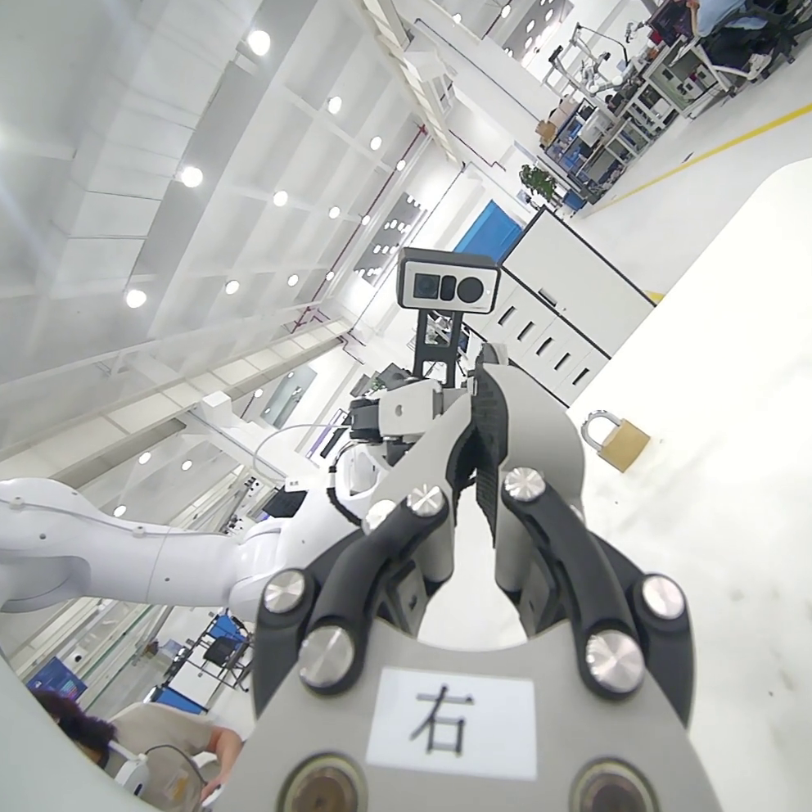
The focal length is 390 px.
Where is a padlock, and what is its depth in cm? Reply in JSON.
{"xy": [626, 442], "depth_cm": 35.5}
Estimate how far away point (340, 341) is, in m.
5.432
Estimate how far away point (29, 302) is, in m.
2.392
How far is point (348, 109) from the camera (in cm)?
394.6
